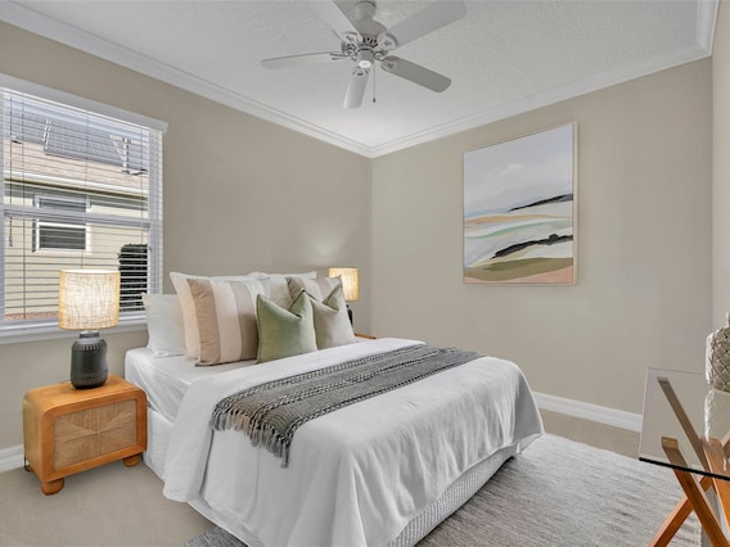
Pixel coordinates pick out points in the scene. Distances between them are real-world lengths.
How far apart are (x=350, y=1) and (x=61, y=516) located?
9.80 feet

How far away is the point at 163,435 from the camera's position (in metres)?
2.12

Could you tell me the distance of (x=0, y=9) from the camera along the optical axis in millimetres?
2179

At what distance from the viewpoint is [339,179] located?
4.37m

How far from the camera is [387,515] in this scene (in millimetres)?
1369

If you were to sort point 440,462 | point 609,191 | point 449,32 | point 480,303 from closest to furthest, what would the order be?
point 440,462 → point 449,32 → point 609,191 → point 480,303

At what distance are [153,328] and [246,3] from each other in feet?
6.67

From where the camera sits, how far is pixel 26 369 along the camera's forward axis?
2326 mm

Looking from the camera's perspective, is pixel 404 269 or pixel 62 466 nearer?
pixel 62 466

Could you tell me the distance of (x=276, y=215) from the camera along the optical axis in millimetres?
3729

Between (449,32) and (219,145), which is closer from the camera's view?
(449,32)

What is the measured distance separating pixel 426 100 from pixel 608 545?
321 centimetres

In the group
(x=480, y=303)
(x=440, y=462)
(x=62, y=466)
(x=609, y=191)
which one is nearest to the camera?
(x=440, y=462)

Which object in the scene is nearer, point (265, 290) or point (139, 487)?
point (139, 487)

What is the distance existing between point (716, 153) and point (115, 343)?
410 cm

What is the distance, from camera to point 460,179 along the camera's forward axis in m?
3.93

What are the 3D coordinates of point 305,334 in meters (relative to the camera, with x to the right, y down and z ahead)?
(-0.38, 0.38, 2.46)

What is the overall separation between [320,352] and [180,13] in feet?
7.20

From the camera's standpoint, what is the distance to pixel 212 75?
298 centimetres

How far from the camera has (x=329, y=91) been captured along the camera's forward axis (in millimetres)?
3249

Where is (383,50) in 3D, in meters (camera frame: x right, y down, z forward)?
(0.10, -1.19, 2.09)

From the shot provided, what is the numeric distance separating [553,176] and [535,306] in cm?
111

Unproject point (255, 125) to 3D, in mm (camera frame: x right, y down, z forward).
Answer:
(-1006, -1355, 3543)
